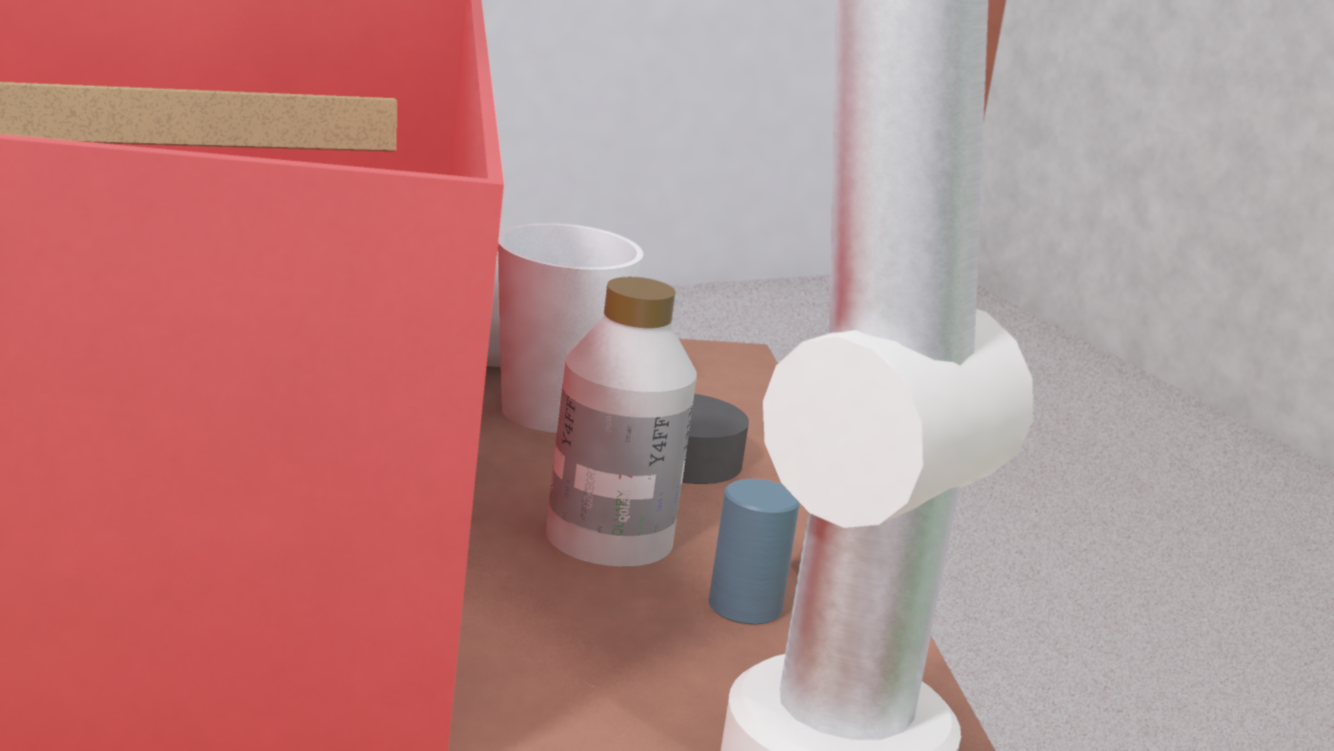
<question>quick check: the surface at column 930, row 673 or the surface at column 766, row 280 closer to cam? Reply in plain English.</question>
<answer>Comparing the surface at column 930, row 673 with the surface at column 766, row 280, the nearer to the camera is the surface at column 930, row 673.</answer>
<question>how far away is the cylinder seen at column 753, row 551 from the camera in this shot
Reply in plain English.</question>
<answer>The cylinder seen at column 753, row 551 has a depth from the camera of 81.5cm.</answer>
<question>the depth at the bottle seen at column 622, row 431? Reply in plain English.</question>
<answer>Relative to the camera, the bottle seen at column 622, row 431 sits at a depth of 84.1cm.</answer>
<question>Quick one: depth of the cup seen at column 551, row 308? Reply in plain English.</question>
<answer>Seen from the camera, the cup seen at column 551, row 308 lies at a depth of 96.5cm.</answer>
